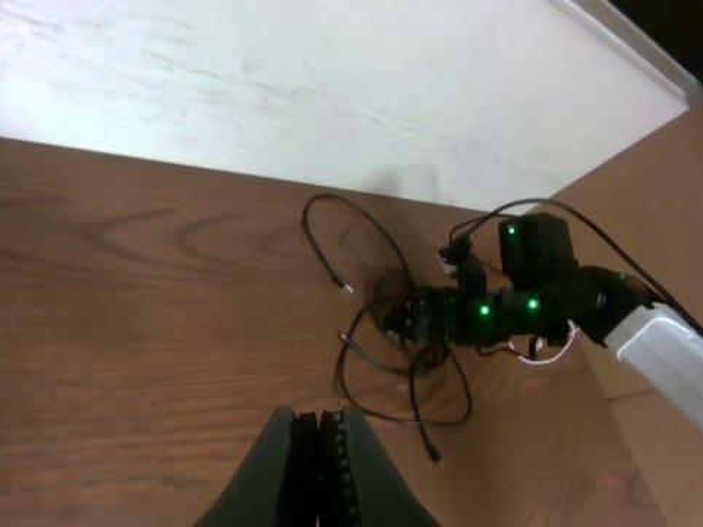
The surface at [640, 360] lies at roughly 40.7 cm from the camera.
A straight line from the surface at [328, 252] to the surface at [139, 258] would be 25.8 cm long.
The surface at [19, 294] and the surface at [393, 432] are 42.3 cm apart.
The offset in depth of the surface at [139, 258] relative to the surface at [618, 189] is -47.3 cm.
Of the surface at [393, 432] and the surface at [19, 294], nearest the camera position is the surface at [19, 294].
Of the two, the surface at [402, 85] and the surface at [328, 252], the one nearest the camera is the surface at [402, 85].
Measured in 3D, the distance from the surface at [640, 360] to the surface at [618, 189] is 64.3 cm.
